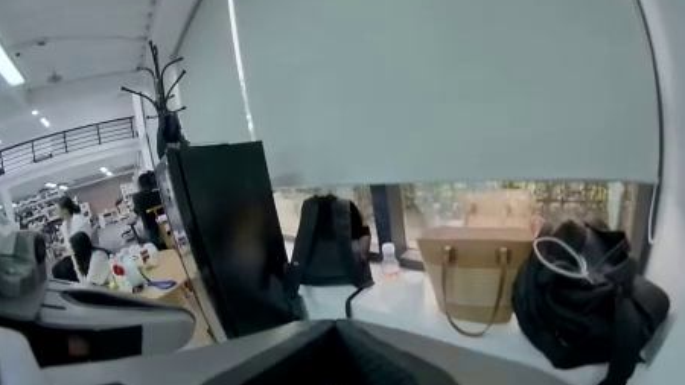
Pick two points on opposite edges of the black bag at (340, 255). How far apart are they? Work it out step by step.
Real span ≈ 31.9 cm
Edge pixels: (294, 245), (369, 262)
Span in the image = √((369 - 294)² + (262 - 245)²) = 77 px
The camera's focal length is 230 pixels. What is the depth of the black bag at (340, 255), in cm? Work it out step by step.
Distance from the camera = focal length × real span / span in the image = 230 × 31.9 / 77 = 95.3 cm
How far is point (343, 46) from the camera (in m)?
0.77
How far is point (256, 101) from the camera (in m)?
1.22
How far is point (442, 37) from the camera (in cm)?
54.8
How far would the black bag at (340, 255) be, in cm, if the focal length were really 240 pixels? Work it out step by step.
Distance from the camera = focal length × real span / span in the image = 240 × 31.9 / 77 = 99.4 cm
